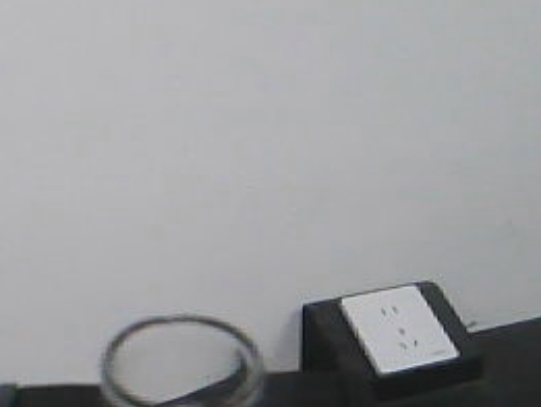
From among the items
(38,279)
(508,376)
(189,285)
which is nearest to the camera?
(38,279)

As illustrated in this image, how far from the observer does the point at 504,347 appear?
1041 mm

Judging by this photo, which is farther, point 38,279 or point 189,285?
point 189,285

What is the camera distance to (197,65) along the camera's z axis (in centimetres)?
84.8

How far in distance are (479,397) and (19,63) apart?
50.1 centimetres

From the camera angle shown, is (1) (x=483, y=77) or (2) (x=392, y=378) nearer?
(2) (x=392, y=378)

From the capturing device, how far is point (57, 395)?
11.2 cm

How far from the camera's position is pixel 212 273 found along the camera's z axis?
2.985 feet

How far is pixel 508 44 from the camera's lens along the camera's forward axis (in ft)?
3.274

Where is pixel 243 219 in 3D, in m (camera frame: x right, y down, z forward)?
(-0.024, 0.014, 0.910)

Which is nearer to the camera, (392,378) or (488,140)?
(392,378)

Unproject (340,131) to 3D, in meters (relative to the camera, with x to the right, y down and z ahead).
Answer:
(0.063, -0.065, 0.934)

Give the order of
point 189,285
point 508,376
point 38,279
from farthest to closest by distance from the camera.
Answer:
point 508,376 → point 189,285 → point 38,279

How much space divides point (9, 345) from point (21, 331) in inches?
0.61

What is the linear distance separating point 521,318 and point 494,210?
13.2cm

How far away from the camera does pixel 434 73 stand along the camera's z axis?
96.6 centimetres

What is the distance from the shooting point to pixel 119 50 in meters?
0.812

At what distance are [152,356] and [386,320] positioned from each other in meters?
0.876

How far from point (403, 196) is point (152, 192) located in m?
0.258

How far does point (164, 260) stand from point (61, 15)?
0.757 feet

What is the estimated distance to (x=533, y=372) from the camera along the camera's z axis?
99.1 cm

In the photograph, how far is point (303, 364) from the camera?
38.63 inches

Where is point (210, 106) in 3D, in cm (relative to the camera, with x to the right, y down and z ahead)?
(-5.1, -8.2, 86.4)
